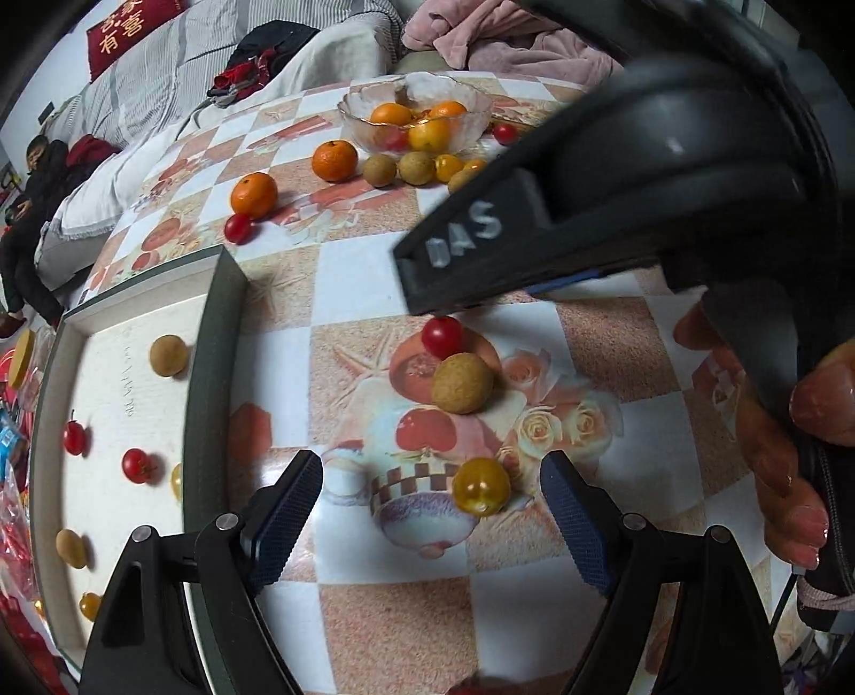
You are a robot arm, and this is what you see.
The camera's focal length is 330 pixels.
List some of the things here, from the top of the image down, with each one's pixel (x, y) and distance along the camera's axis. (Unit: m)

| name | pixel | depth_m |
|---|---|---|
| clear glass bowl | [418, 91] | 0.244 |
| orange tangerine | [449, 108] | 0.218 |
| orange tangerine | [397, 114] | 0.223 |
| red cherry tomato | [396, 140] | 0.196 |
| red cherry tomato | [238, 229] | 0.190 |
| red cherry tomato | [442, 337] | 0.144 |
| yellow cherry tomato | [176, 480] | 0.111 |
| yellow cherry tomato | [481, 487] | 0.115 |

